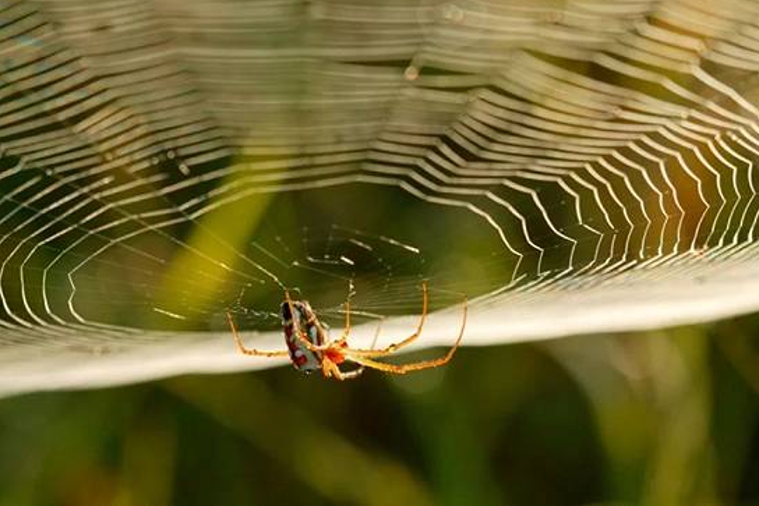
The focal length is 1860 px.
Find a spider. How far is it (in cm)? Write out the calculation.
Pixel: (338, 351)
Edges: (232, 332), (452, 354)
Apparent size = √((452 - 232)² + (354 - 332)²) = 221 px
Physical size ≈ 2.0 cm
Depth = focal length × physical size / apparent size = 1860 × 2.0 / 221 = 16.8 cm
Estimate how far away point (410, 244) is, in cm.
17.9
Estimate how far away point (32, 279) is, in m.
0.18
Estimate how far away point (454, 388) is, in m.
0.18
